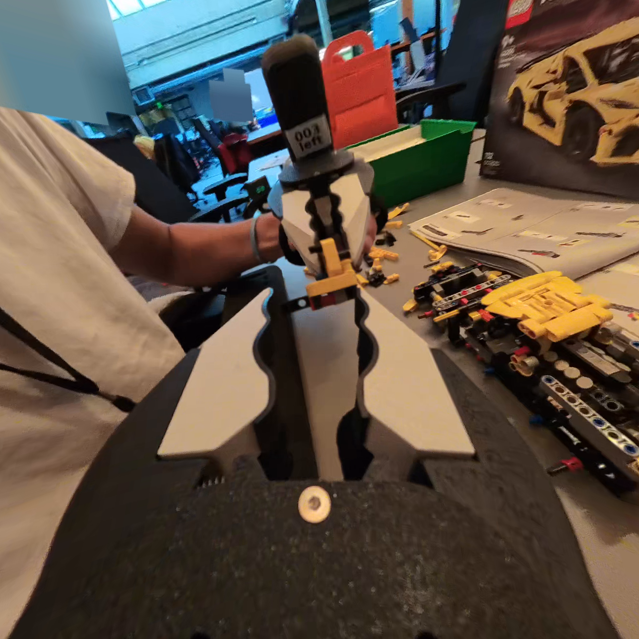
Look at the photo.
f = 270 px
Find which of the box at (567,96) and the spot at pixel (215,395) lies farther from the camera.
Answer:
the box at (567,96)
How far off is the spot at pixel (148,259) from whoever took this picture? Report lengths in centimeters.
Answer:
40.3 cm
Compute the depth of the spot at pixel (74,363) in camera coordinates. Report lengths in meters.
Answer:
0.220 m
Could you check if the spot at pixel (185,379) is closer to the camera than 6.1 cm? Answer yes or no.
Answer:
no
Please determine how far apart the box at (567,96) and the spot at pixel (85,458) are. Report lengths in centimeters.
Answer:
71.5 cm
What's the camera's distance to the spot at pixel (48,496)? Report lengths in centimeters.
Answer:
19.2 cm
